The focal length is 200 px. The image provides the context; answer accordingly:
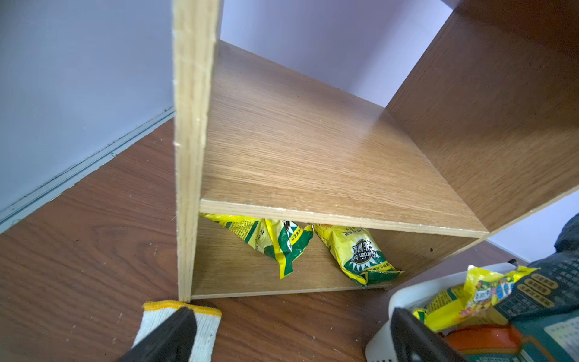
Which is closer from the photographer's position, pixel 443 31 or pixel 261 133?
pixel 261 133

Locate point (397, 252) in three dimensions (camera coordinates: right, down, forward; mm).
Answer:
(172, 88, 326)

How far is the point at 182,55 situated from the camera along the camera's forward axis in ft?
0.203

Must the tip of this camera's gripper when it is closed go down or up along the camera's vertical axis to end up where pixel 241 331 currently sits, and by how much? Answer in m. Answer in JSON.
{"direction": "down", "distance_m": 0.095}

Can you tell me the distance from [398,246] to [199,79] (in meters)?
0.346

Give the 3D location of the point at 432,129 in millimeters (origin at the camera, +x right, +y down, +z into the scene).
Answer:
(206, -87, 293)

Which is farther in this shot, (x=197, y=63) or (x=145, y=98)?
(x=145, y=98)

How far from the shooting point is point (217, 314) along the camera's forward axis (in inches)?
8.73

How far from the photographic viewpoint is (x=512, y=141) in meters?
0.215

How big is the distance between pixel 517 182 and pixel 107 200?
0.475 m

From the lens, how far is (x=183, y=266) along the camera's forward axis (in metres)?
0.162

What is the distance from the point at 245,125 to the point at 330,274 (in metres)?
0.230

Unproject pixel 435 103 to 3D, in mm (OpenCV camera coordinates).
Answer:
(209, -121, 292)

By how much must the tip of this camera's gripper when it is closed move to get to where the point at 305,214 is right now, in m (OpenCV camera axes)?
(0.011, -0.037, 0.044)

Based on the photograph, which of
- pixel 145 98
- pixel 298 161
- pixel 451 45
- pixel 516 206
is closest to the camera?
pixel 298 161

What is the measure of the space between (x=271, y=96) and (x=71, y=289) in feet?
0.886

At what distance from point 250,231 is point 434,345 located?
0.739 feet

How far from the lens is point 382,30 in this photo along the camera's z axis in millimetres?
398

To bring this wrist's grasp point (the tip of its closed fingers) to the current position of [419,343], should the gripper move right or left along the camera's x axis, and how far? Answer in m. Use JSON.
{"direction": "right", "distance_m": 0.045}

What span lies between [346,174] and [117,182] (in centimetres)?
30.6

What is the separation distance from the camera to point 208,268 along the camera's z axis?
0.240m

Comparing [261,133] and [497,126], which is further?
[497,126]

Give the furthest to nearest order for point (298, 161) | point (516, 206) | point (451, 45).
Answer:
point (451, 45) > point (516, 206) > point (298, 161)

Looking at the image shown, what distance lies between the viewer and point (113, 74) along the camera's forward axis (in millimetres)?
322

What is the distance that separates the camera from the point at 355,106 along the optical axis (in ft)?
1.047

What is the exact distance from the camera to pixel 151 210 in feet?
0.903

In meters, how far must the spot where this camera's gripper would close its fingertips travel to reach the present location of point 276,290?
0.174
